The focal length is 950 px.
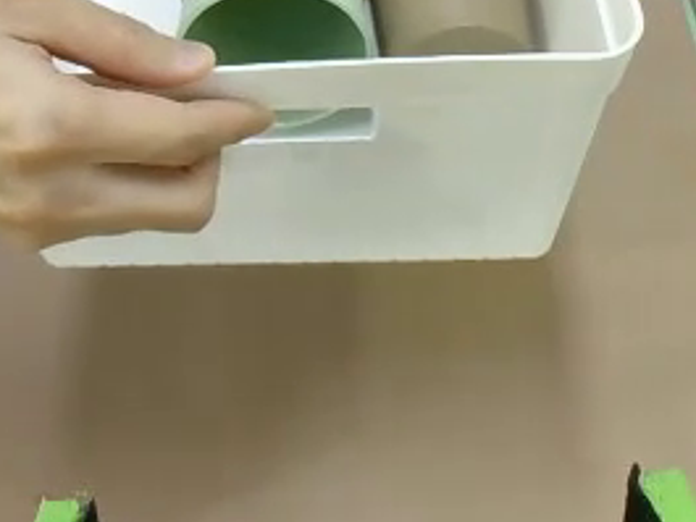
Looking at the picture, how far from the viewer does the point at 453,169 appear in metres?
0.35

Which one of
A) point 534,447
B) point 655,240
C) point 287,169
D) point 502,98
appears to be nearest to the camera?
point 502,98

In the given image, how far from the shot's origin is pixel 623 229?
22.39 inches

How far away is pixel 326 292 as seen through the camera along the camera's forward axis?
55.4 centimetres

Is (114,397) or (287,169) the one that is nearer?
(287,169)

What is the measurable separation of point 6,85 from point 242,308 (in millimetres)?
317

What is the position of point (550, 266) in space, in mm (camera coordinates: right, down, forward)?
(120, 4, 557)

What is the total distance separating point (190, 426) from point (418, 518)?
0.13m

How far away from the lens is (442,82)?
310 mm

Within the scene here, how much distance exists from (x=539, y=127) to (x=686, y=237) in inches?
10.78

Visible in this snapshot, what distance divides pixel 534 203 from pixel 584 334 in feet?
0.58

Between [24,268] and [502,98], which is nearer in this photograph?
[502,98]

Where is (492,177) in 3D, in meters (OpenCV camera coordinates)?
(0.055, -0.032, 0.360)

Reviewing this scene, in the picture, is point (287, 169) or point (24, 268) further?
point (24, 268)

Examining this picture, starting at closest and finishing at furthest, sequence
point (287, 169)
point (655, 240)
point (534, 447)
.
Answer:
point (287, 169) < point (534, 447) < point (655, 240)

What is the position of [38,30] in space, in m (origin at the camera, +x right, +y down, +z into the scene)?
(-0.088, -0.066, 0.255)

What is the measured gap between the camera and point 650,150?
0.60m

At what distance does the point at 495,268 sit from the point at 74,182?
1.104ft

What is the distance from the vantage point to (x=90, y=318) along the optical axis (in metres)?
0.55

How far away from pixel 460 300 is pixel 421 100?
0.25 m

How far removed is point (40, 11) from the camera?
0.836ft

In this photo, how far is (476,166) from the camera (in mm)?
353

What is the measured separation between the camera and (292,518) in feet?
1.59
